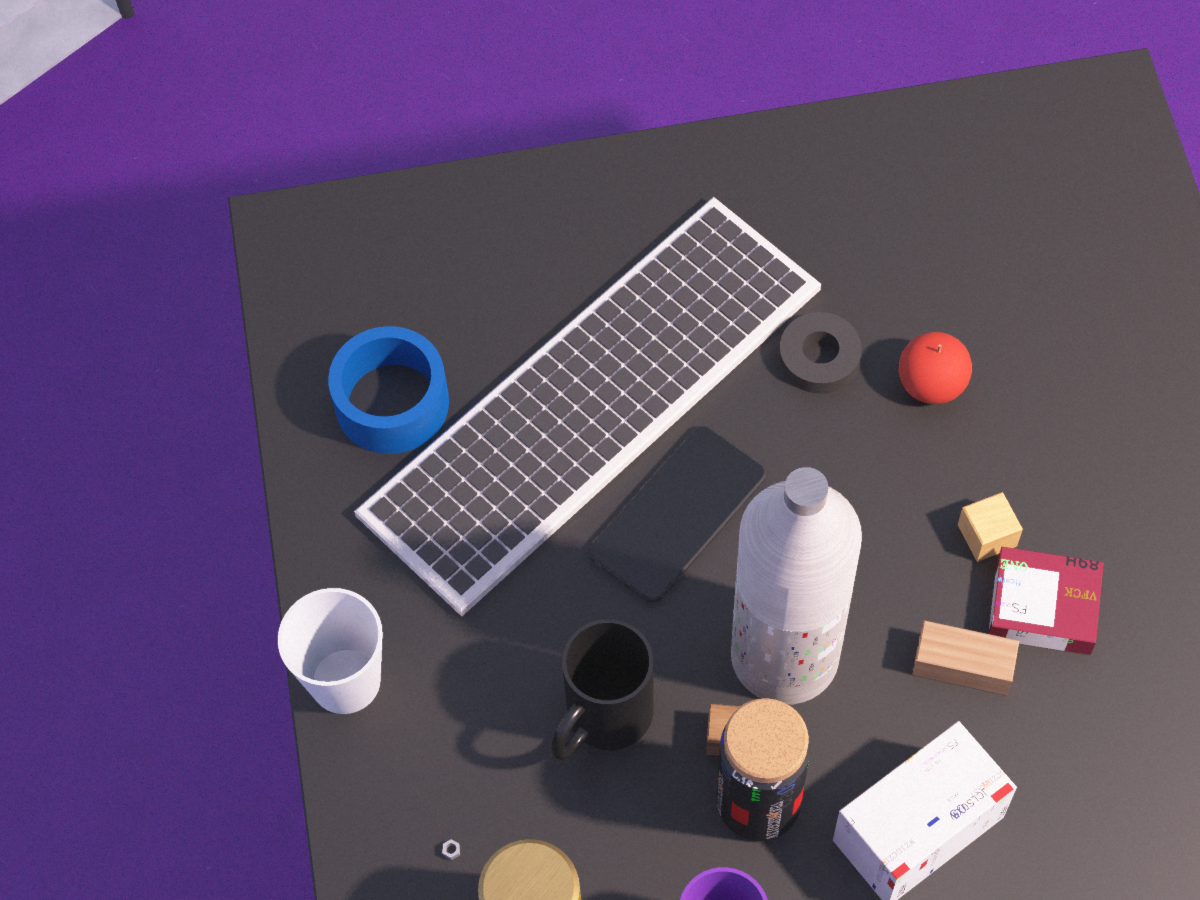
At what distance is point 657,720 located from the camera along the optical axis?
5.995 feet

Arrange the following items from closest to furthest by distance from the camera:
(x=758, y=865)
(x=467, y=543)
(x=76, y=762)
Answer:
(x=758, y=865) → (x=467, y=543) → (x=76, y=762)

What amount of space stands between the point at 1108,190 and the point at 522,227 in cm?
52.6

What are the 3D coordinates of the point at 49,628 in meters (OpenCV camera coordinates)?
(-0.682, 0.221, 2.823)

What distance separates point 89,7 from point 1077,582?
193.9 cm

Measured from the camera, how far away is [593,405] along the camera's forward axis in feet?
6.358

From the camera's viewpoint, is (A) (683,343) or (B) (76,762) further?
(B) (76,762)

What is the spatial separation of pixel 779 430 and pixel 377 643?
1.338 ft

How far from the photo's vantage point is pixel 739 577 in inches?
66.41

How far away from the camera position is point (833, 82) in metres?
3.164

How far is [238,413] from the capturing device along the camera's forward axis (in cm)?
295.2

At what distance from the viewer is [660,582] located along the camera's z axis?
1.872 metres

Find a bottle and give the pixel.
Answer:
(793, 587)

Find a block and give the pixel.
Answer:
(965, 657)

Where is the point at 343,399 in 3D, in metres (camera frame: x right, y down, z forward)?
(-0.215, -0.042, 1.911)

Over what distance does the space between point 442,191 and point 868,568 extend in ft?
1.718

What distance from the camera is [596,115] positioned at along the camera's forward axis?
314.9 cm

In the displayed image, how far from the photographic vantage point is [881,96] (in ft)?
6.872

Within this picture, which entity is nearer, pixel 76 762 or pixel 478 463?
pixel 478 463
